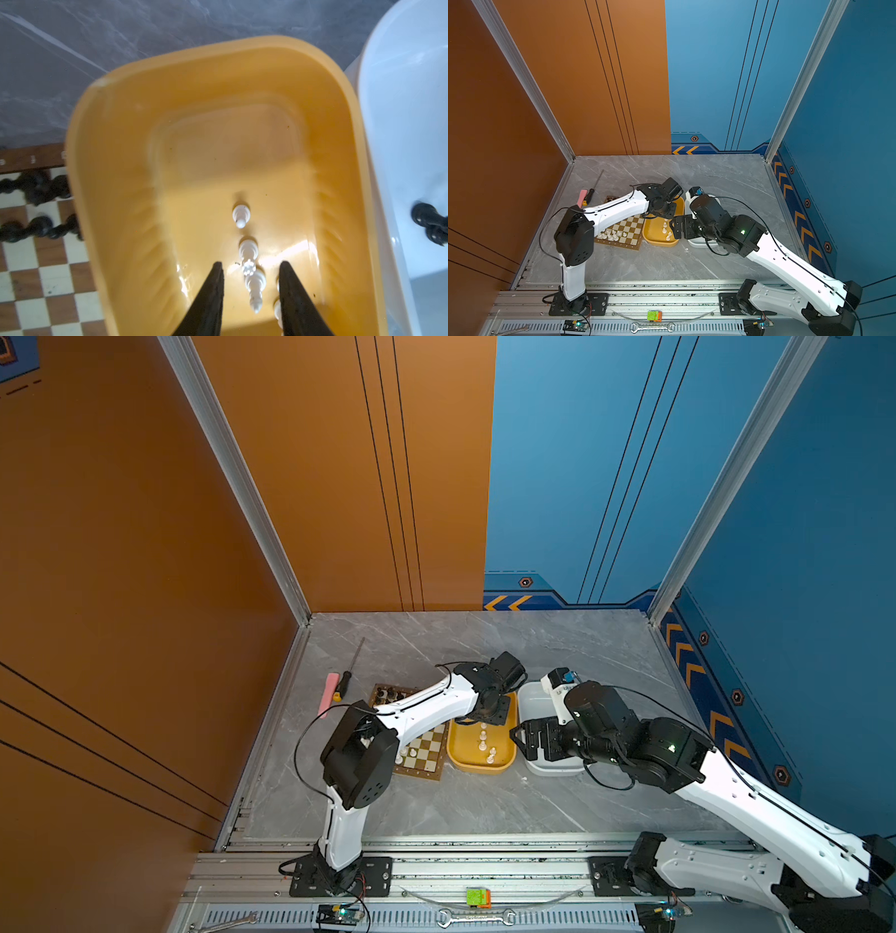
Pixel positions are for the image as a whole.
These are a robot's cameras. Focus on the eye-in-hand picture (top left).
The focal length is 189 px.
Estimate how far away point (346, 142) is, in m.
0.11
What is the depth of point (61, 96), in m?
0.16
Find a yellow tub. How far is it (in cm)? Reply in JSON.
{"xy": [82, 175], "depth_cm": 10.6}
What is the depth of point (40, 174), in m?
0.15
